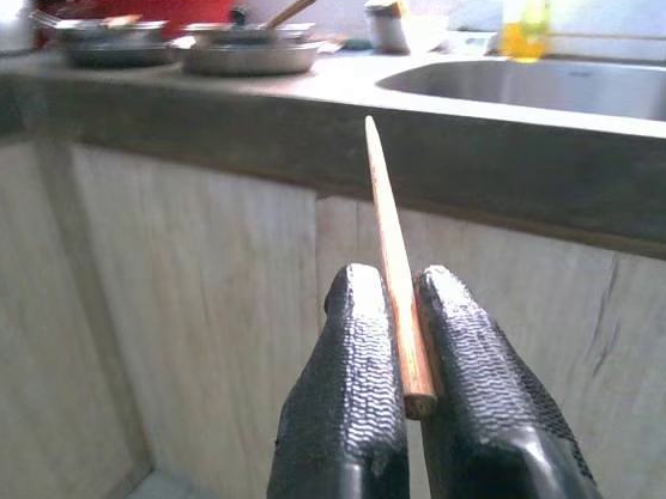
What's the as-the-crow-flies distance from the spot at pixel (589, 123) to the chopstick located at (392, 262)?
A: 548 mm
B: 301 mm
Answer: B
Determine whether the spot at pixel (140, 407) is located at a distance greater than 400 mm from the camera.
A: No
B: Yes
Answer: B
Which is the more faraway one, the chopstick located at (392, 262) or the spot at pixel (583, 5)?
A: the spot at pixel (583, 5)
B: the chopstick located at (392, 262)
Answer: A
Figure out whether the spot at pixel (589, 123) or the spot at pixel (319, 224) is nearer the camera.
A: the spot at pixel (319, 224)
B: the spot at pixel (589, 123)
Answer: B
Range to the spot at pixel (665, 237)?
A: 3123 mm
B: 1474 mm
C: 696 mm
D: 329 mm
Answer: D
Which has the larger depth value, the spot at pixel (478, 183) or the spot at pixel (309, 93)?
A: the spot at pixel (478, 183)
B: the spot at pixel (309, 93)
Answer: B
